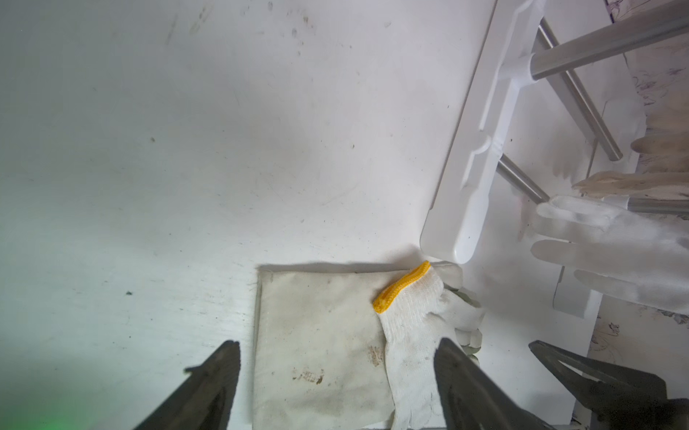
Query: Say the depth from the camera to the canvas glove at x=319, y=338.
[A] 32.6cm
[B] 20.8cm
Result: B
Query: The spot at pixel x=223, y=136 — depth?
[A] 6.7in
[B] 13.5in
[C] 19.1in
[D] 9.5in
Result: A
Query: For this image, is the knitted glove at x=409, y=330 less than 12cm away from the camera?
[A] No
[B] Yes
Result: A
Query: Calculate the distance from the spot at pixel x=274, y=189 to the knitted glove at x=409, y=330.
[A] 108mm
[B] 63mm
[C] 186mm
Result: C
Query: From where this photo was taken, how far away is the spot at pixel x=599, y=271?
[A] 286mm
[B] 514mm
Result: A
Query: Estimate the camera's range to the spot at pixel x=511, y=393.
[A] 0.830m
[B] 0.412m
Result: B
